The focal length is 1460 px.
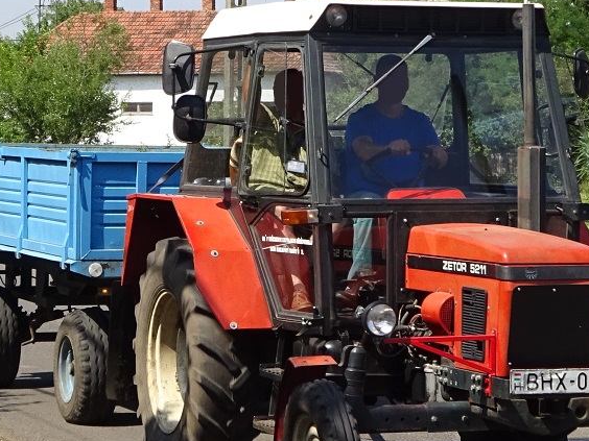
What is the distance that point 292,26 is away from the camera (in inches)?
296

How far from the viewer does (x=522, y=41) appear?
7655mm

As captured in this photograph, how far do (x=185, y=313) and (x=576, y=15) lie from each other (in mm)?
46024

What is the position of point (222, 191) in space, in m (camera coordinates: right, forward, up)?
(-0.40, 8.20, 0.16)

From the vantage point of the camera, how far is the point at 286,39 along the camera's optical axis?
7.56m

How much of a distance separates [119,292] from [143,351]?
1034 mm

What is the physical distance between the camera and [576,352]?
6611 millimetres

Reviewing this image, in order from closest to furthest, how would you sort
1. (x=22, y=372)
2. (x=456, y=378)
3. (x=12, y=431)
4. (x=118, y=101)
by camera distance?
(x=456, y=378)
(x=12, y=431)
(x=22, y=372)
(x=118, y=101)

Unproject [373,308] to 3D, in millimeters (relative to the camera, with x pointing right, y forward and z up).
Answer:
(357, 6589, -397)

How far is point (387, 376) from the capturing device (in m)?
7.18

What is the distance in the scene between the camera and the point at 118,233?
33.0 ft

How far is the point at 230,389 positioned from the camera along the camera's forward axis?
7.52 meters

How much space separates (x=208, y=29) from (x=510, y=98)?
1978mm

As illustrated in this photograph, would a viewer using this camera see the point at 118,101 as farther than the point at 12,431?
Yes

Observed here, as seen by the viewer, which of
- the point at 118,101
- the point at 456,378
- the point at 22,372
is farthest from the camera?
the point at 118,101

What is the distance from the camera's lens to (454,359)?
22.3ft

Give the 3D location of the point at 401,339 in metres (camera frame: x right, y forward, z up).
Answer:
(0.51, 6.88, -0.56)

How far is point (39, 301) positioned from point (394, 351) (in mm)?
4726

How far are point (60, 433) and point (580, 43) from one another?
44.4 m

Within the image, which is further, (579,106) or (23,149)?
(23,149)

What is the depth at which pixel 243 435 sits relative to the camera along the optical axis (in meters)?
7.67

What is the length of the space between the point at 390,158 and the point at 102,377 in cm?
308
